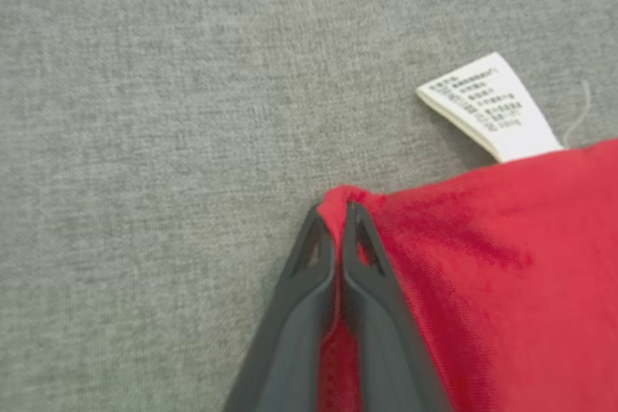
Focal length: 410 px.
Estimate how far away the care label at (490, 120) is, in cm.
10.2
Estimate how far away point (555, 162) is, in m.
0.10
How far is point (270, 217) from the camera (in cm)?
8.9
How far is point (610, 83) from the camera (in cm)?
10.7
